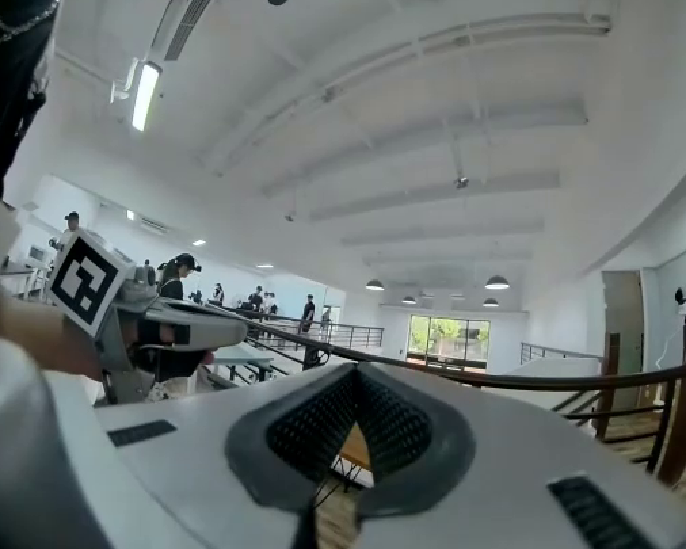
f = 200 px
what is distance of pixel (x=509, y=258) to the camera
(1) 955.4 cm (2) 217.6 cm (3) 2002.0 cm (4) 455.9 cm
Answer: 4
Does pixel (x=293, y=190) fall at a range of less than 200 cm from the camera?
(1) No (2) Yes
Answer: 1
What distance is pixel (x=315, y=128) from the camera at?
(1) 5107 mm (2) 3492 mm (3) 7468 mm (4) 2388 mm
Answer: 4
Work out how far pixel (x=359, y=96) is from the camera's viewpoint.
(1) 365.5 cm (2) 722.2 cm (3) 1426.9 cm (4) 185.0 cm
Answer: 4
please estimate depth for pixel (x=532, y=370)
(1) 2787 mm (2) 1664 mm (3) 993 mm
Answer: 2
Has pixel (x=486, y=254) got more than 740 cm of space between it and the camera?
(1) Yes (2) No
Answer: 2
